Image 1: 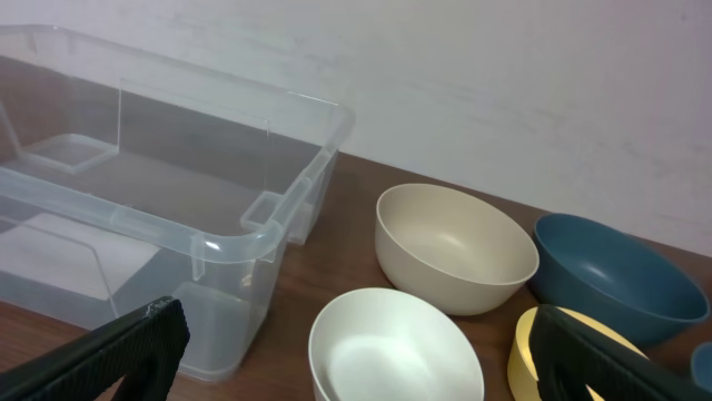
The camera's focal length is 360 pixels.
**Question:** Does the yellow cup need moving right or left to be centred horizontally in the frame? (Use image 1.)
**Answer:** Left.

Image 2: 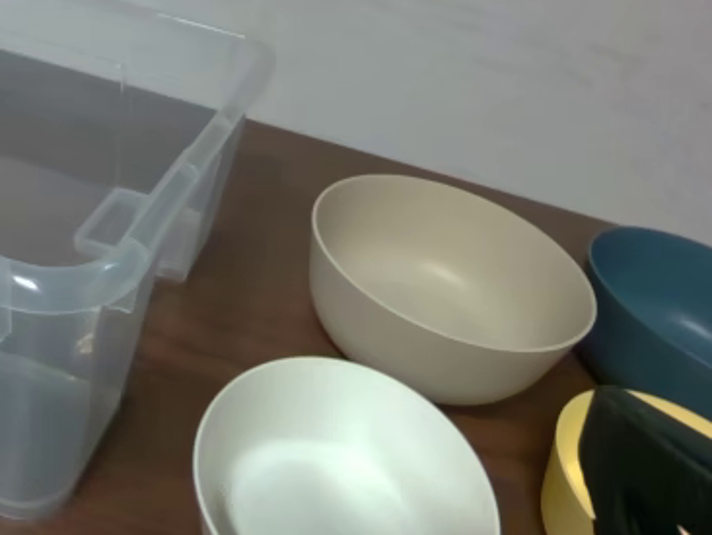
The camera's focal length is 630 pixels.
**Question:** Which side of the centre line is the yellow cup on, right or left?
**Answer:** Right.

